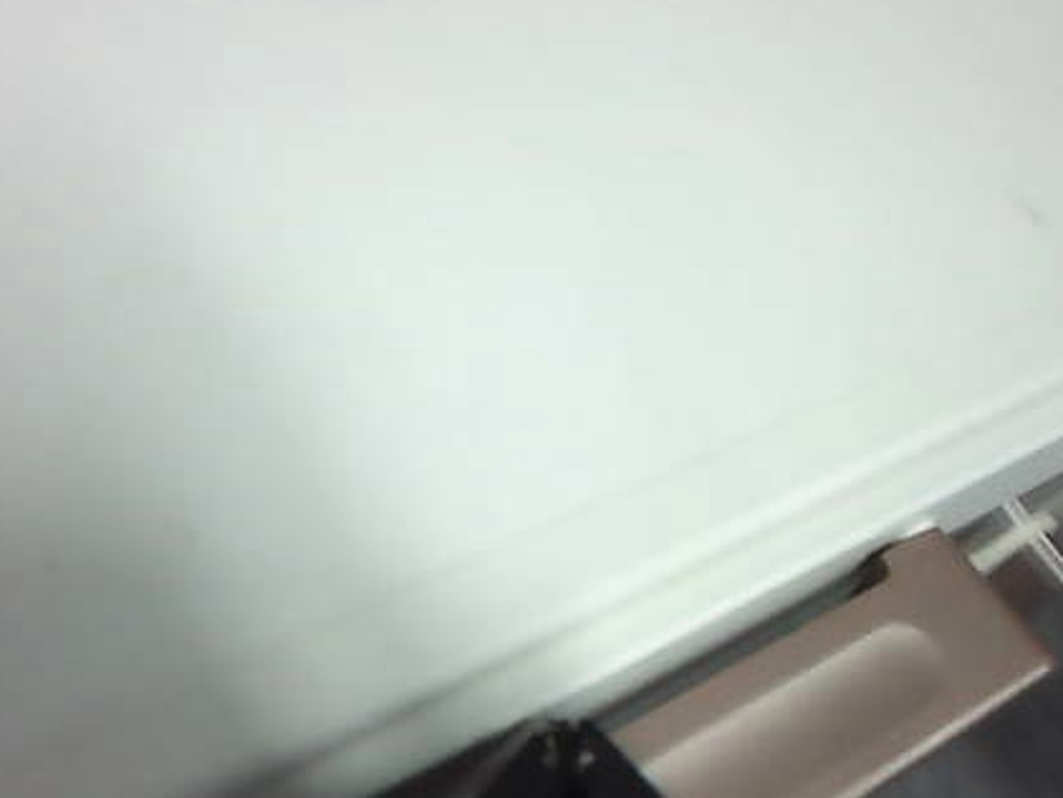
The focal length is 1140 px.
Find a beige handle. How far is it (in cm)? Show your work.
Position in the image: (852, 708)
Opposite edges: (789, 633), (885, 778)
Span in pixels = √((885 - 789)² + (778 - 633)²) = 174 px
Real span ≈ 2.2 cm
Distance = focal length × real span / span in pixels = 1140 × 2.2 / 174 = 14.4 cm
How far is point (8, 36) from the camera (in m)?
0.17
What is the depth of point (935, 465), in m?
0.17
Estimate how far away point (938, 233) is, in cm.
18.8
